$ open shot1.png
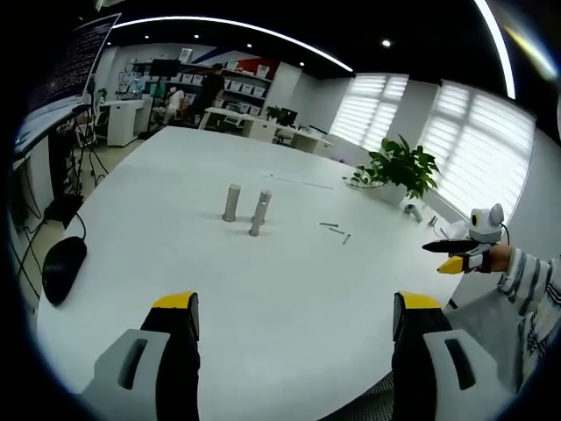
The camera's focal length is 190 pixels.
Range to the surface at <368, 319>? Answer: 0.232 m
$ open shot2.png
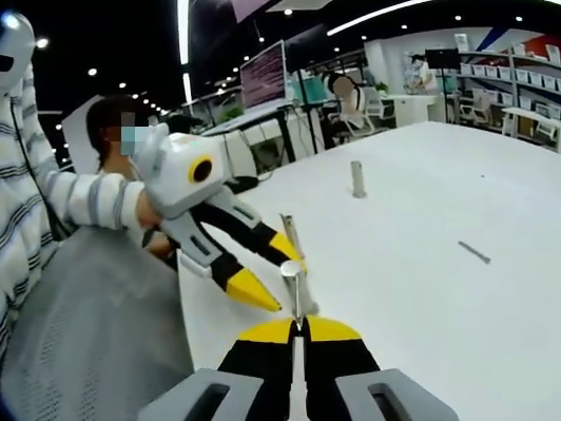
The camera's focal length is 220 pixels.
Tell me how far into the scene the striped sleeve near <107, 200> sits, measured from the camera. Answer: 0.210 m
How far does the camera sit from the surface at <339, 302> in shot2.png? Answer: 0.208 m
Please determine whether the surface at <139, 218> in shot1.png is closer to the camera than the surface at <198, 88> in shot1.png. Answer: Yes
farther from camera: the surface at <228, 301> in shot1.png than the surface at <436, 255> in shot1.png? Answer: No
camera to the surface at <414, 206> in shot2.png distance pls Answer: 0.316 m
